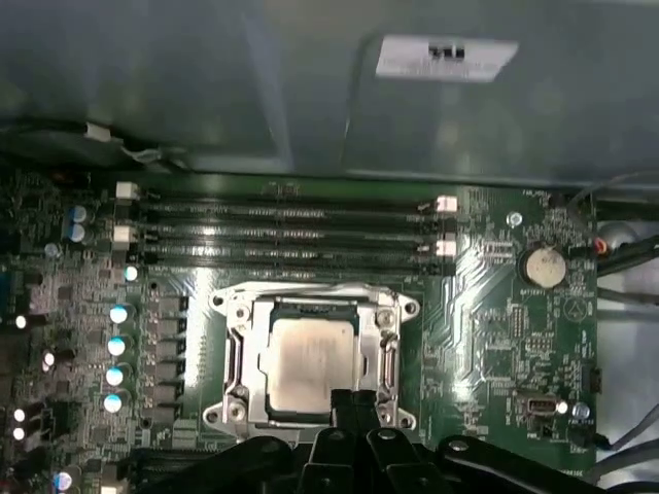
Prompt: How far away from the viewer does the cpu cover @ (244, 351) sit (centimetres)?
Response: Roughly 19.3 centimetres from the viewpoint.

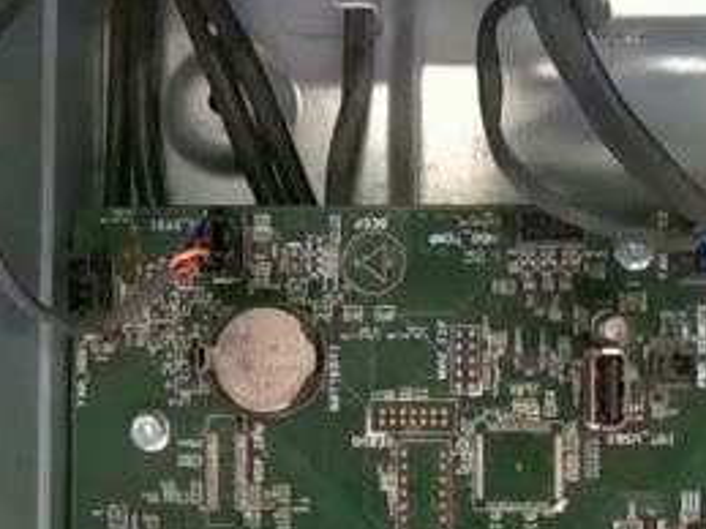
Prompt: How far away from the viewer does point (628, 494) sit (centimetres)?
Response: Roughly 20.0 centimetres from the viewpoint.

